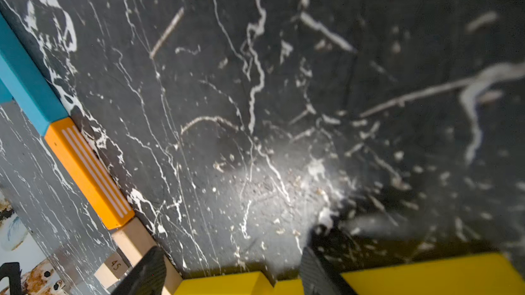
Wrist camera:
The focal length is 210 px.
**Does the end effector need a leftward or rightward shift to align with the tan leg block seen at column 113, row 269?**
Left for the tan leg block seen at column 113, row 269.

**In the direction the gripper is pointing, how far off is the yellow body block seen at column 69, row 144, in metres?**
Close to 0.07 m.

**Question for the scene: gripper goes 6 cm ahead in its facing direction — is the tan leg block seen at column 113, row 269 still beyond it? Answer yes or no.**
yes

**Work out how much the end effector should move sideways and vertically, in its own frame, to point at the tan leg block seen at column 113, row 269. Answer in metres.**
Move 0.13 m left and 0.14 m down.

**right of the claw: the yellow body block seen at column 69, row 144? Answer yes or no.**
no

